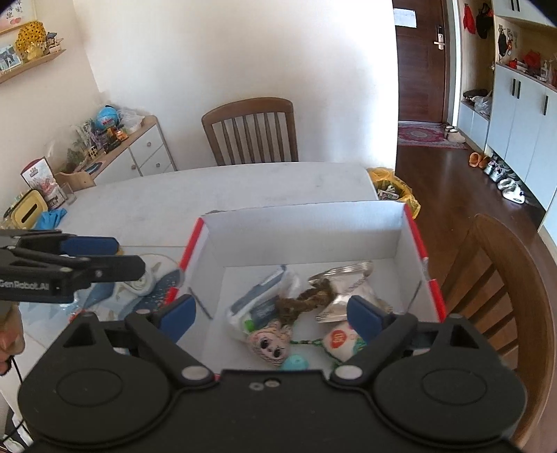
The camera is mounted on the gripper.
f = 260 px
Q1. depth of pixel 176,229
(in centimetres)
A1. 52.8 cm

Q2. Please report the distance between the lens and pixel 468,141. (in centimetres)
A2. 197.6 cm

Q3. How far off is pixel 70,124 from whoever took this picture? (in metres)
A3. 0.978 m

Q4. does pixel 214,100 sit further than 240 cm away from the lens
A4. no

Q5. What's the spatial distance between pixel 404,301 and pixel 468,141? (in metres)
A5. 2.694 m

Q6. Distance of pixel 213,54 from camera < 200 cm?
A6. yes

